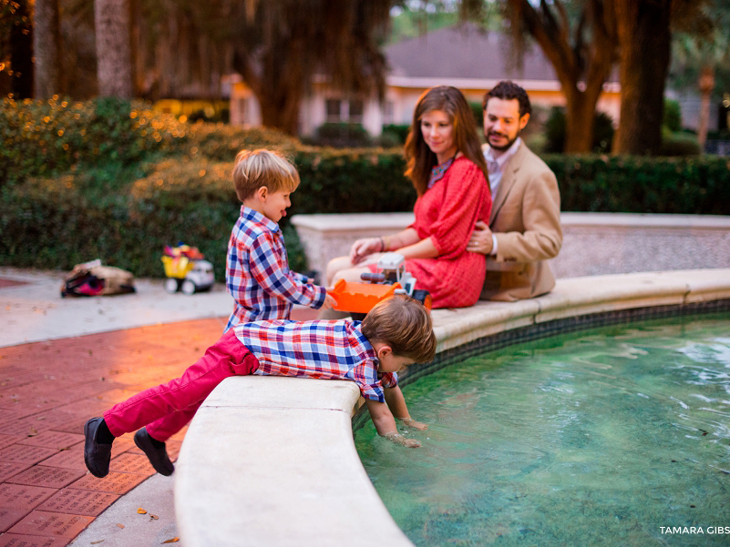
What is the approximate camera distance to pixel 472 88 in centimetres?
2931

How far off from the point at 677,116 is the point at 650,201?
73.1ft

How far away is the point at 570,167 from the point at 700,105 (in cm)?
3838

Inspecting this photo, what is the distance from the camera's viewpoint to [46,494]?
249 cm

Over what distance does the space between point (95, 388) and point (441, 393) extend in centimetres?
194

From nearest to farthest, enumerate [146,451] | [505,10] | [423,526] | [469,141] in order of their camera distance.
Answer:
[423,526], [146,451], [469,141], [505,10]

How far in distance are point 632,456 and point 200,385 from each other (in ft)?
5.77

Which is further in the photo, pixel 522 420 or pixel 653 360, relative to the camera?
pixel 653 360

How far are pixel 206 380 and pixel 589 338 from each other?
9.20ft

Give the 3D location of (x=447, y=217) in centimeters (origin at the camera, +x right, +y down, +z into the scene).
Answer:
(46, -32, 374)

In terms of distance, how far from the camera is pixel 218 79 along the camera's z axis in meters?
18.9

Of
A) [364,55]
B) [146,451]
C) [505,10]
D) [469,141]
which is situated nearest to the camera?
[146,451]

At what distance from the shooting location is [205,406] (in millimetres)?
2261

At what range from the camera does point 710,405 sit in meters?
3.27

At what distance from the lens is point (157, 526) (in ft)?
7.50

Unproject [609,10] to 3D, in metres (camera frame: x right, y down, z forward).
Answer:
(4.46, -4.81, 12.20)

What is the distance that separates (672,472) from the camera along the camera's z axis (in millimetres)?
2563

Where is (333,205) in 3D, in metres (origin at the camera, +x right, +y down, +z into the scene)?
(-0.37, -0.79, 7.69)

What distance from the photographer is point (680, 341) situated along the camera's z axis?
4378 millimetres

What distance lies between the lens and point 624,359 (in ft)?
13.0

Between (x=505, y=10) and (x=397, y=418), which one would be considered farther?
(x=505, y=10)

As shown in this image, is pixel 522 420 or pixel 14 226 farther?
pixel 14 226

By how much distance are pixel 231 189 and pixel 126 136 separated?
2.23 meters
